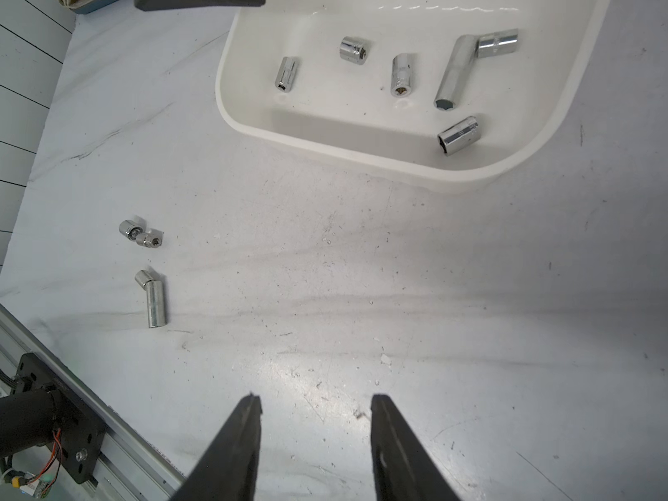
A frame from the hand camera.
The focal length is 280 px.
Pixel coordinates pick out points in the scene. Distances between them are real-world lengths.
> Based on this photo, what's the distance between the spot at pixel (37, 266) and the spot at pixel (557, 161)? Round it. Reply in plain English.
Approximately 66 cm.
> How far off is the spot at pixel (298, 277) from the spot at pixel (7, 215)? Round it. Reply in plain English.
Around 59 cm, point to point.
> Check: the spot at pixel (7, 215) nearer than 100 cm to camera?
Yes
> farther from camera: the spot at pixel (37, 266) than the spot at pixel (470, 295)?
Yes
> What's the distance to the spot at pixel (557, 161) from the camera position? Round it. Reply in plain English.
It's roughly 20 cm from the lens.
